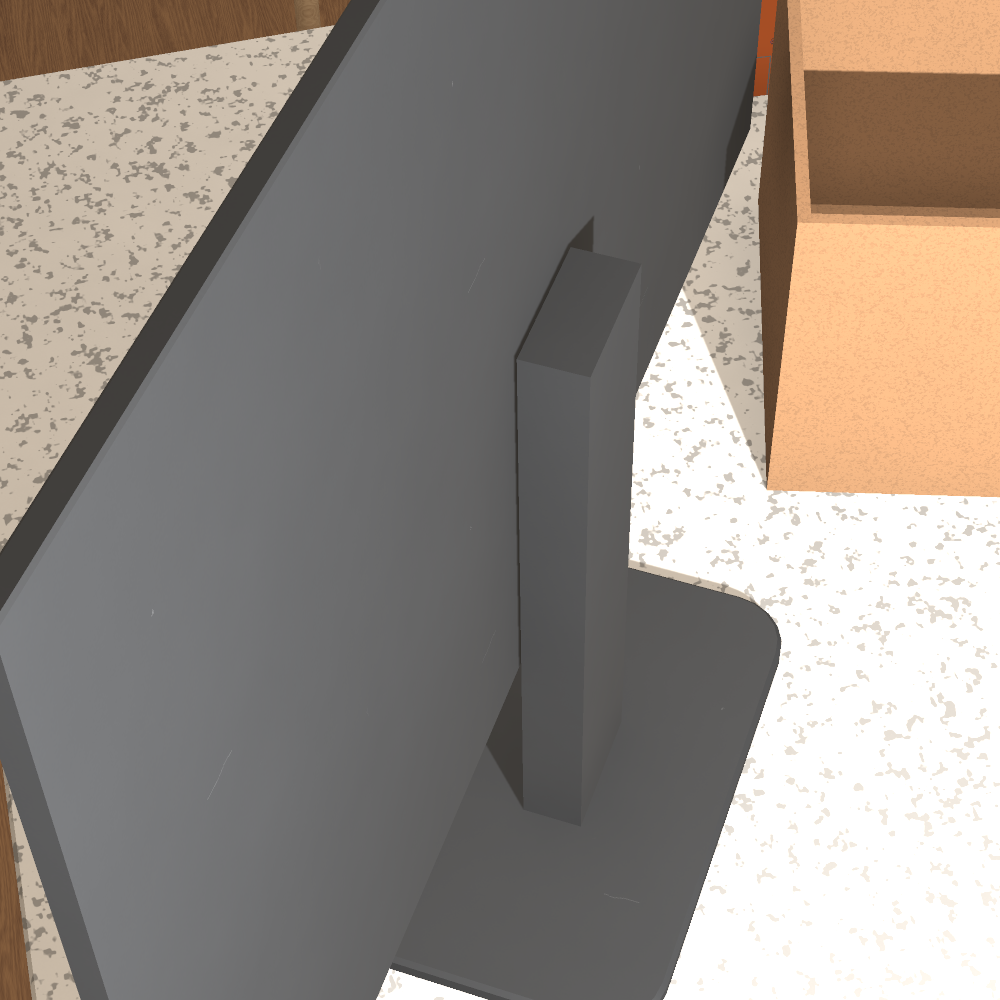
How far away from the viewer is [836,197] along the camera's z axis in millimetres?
1172

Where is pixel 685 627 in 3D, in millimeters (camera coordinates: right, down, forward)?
(82, 56, 992)

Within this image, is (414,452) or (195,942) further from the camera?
(414,452)

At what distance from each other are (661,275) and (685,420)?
159 mm

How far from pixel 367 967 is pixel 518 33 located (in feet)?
1.020

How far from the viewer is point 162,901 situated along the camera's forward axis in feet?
1.749

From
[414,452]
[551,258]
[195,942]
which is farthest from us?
[551,258]

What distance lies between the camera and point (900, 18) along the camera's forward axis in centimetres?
108.2

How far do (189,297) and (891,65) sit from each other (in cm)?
71.3

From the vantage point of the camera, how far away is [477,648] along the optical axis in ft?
2.572

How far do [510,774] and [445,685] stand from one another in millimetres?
201

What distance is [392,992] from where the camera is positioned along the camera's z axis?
2.926 feet

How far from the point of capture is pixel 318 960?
684 mm

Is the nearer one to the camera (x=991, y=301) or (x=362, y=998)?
(x=362, y=998)

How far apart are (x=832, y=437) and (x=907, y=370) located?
0.176 feet

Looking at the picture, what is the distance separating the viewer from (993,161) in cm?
114.8

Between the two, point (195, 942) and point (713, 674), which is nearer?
point (195, 942)

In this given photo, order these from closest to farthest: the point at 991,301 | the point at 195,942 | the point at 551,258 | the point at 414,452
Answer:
the point at 195,942, the point at 414,452, the point at 551,258, the point at 991,301

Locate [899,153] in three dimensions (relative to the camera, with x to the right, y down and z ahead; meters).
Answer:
(0.203, -0.176, 1.147)

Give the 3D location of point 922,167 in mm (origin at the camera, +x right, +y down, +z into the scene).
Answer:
(216, -170, 1153)

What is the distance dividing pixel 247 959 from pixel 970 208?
699 mm

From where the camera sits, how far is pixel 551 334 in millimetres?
734

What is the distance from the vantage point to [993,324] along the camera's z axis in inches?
37.96
